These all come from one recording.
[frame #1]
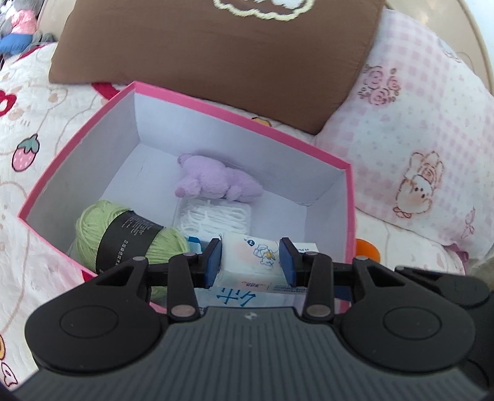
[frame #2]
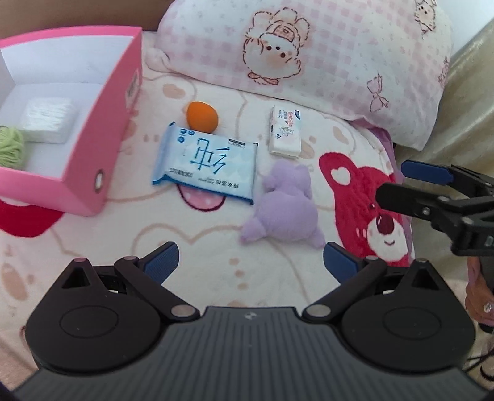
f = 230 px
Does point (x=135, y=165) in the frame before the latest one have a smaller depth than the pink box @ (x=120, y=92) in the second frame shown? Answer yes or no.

No

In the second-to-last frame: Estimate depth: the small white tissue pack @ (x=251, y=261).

Approximately 0.145 metres

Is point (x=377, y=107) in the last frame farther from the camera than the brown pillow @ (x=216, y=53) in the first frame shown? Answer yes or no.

Yes

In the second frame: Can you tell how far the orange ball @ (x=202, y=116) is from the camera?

Approximately 0.275 metres

